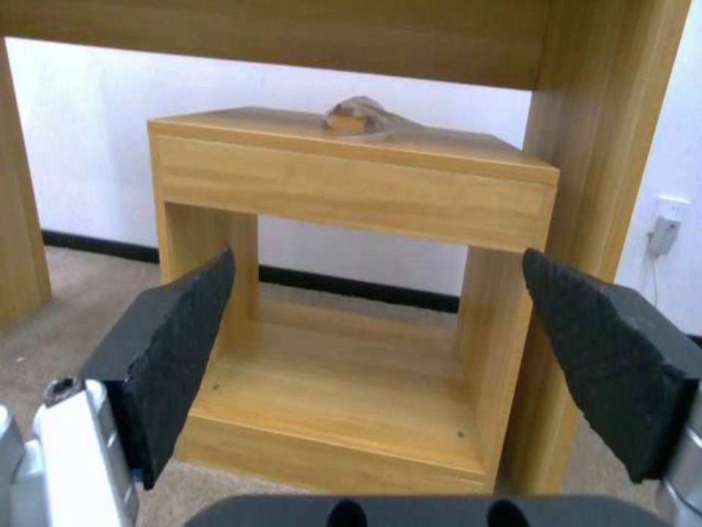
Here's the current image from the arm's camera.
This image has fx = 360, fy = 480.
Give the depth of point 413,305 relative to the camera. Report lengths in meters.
1.271 m

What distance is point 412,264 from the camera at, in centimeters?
124.1 cm

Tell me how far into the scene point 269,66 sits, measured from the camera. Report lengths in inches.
43.9 in

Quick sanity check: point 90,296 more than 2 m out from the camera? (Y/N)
N

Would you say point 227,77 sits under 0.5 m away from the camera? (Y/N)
N

